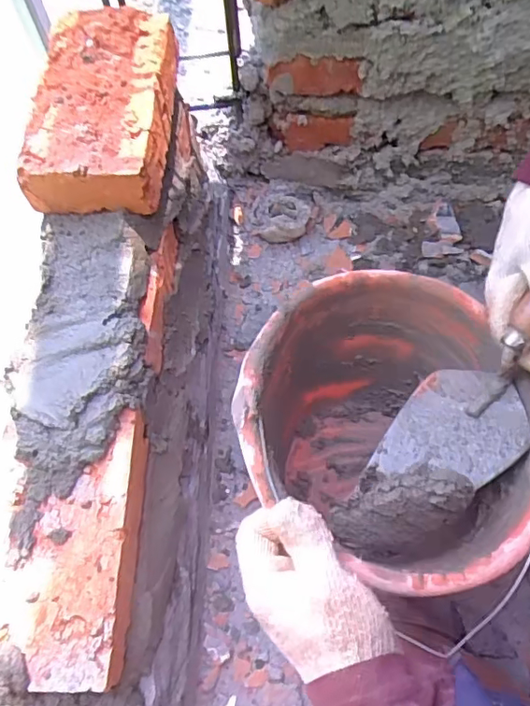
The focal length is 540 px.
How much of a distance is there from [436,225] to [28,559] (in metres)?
0.570

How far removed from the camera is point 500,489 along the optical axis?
1.331 feet

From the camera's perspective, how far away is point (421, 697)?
29.7 cm

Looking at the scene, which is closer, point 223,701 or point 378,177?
point 223,701

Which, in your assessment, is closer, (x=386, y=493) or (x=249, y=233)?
(x=386, y=493)

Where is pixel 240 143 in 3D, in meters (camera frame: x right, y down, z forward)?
(-0.029, -0.252, 0.659)

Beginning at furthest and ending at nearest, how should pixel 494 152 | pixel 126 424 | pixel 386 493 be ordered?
1. pixel 494 152
2. pixel 126 424
3. pixel 386 493

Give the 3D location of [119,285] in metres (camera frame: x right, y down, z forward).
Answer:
(-0.114, -0.053, 0.433)

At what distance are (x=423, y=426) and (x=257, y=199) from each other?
390mm

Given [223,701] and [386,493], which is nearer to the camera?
[386,493]

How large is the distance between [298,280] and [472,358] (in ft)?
0.835

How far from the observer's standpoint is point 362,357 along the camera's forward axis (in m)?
0.525

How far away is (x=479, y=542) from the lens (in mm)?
389

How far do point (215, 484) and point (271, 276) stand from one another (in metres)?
0.261

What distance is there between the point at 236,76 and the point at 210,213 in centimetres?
14.9

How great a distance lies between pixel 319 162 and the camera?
0.660 metres

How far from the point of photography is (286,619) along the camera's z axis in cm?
31.5

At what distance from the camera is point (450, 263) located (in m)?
0.660

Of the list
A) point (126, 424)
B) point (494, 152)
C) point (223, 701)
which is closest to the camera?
point (126, 424)

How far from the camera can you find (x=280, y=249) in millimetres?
691

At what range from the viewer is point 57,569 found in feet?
1.221

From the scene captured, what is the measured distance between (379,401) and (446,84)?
13.24 inches

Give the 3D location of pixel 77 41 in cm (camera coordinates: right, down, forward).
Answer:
(-16.0, -26.7, 47.6)
